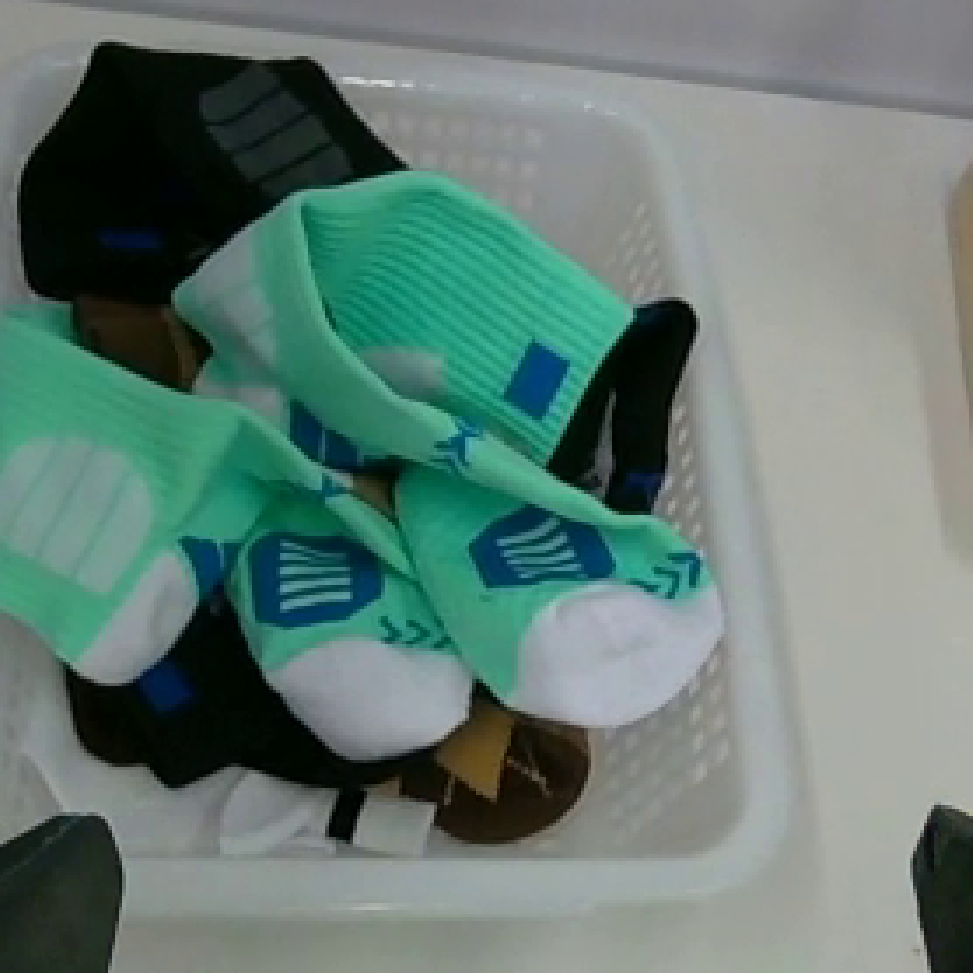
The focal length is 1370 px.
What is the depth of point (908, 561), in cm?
58.2
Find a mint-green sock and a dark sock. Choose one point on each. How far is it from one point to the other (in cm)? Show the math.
Mint-green sock: pixel (131, 491), depth ≈ 42.4 cm
Dark sock: pixel (176, 145), depth ≈ 47.6 cm
Gap in the image plane ≈ 12.8 cm
Depth gap = 47.6 - 42.4 = 5.2 cm
Distance = √(gap in the image plane² + depth gap²) = √(12.8² + 5.2²) = 13.8 cm
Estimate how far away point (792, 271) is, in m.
0.67
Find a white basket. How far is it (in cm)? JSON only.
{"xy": [680, 817], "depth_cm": 43.3}
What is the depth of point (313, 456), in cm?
47.0
